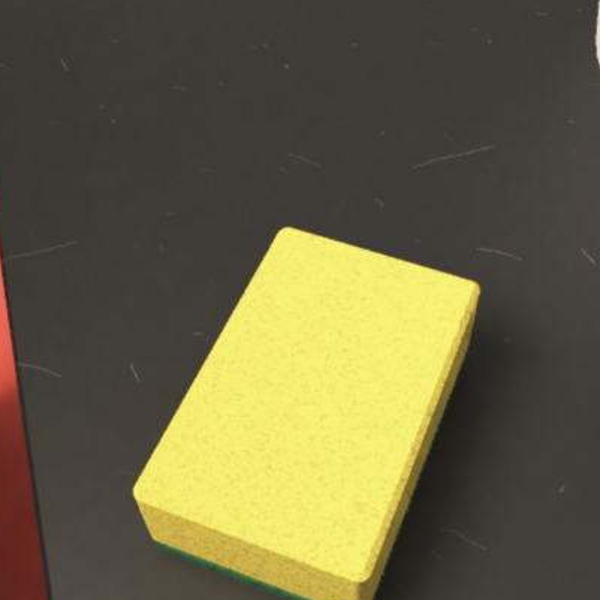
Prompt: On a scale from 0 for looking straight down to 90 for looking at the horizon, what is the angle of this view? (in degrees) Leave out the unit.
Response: 38

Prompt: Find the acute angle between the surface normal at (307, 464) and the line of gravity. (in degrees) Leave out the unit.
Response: 0

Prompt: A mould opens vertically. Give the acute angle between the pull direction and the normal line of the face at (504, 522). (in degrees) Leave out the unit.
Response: 0

